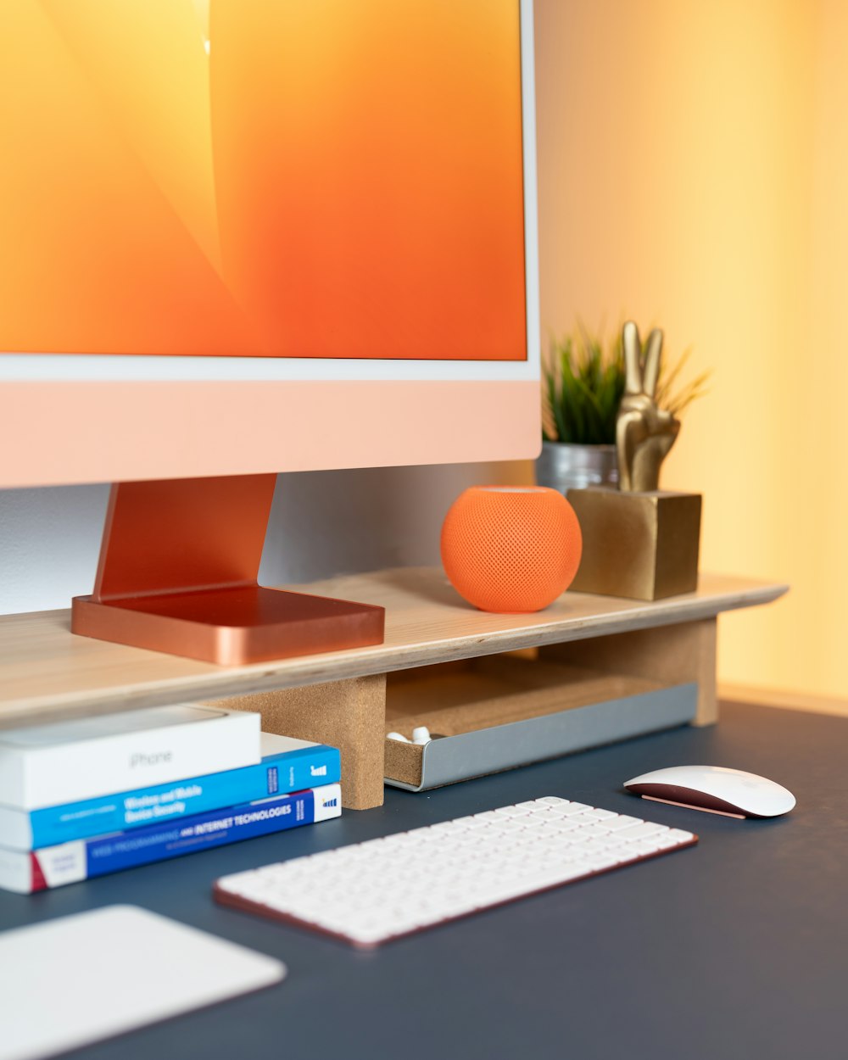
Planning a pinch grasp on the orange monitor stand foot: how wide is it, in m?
Around 0.12 m.
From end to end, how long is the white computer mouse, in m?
Around 0.10 m.
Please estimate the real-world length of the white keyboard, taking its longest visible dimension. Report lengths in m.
Around 0.25 m.
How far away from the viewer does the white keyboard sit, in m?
Around 1.02 m.
